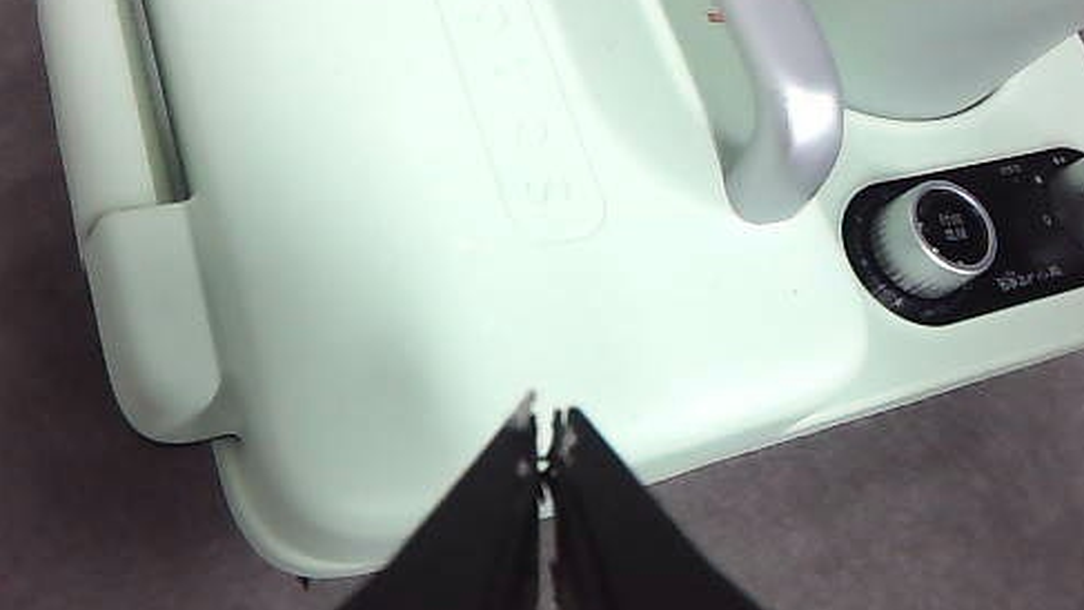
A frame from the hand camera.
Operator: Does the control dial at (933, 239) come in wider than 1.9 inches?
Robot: nope
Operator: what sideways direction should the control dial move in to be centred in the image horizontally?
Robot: left
